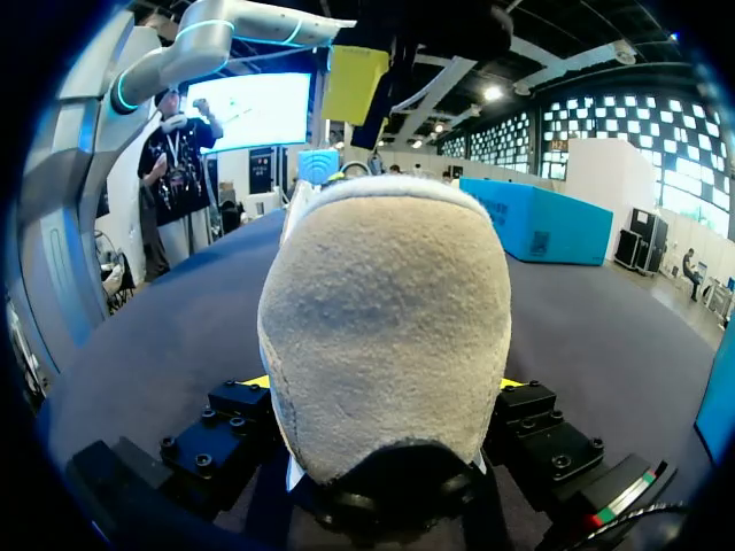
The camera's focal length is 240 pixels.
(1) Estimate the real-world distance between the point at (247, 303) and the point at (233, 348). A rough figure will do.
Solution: About 0.08 m.
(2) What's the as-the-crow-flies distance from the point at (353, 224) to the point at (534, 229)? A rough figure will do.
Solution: Best guess: 0.43 m.
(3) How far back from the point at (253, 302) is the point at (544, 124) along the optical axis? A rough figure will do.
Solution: Close to 4.06 m.
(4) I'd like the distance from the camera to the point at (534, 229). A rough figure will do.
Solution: About 0.37 m.
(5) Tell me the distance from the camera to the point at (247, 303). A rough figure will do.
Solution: 0.23 m, roughly.
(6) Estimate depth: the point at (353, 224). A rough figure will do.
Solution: 0.05 m from the camera.
